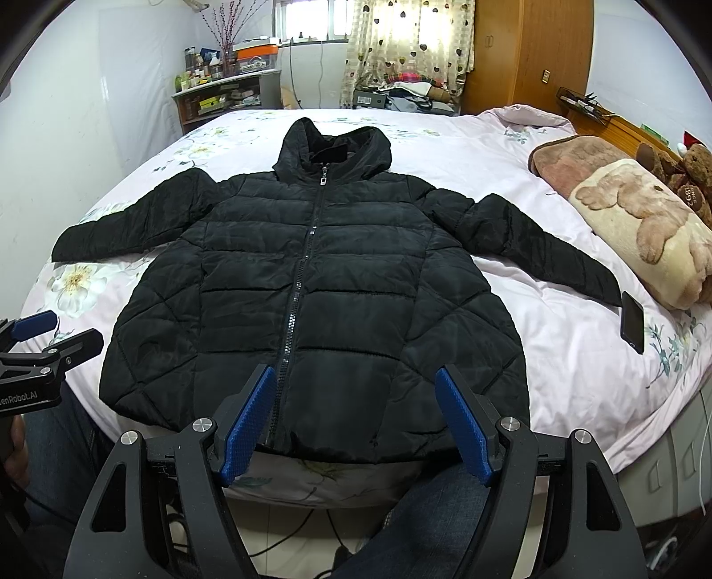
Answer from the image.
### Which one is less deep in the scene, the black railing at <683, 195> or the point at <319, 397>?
Not in the image.

### Quick one: the point at <321, 152> or the black quilted hooded jacket at <312, 285>, which is farther out from the camera?
The point at <321, 152>.

### Find the floral pink bed. Give the pixel, then the depth in mm.
<556, 330>, 311 mm

